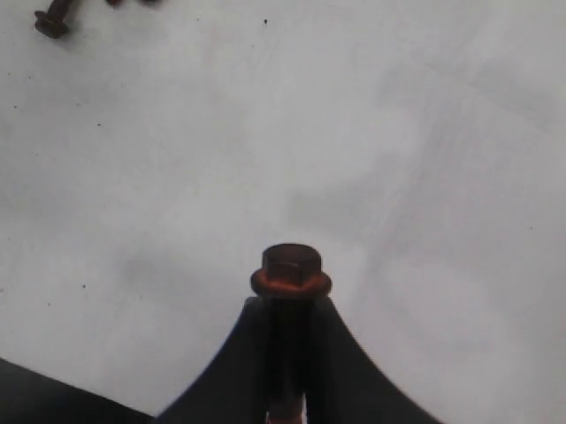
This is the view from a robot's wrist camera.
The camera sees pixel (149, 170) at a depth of 28.9 cm.
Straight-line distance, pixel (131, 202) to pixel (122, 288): 5.6 cm.
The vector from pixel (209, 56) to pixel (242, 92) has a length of 3.3 cm.
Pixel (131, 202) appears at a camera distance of 28.7 cm.
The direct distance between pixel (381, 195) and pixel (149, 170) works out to 16.1 cm.
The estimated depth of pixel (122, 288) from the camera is 28.6 cm.
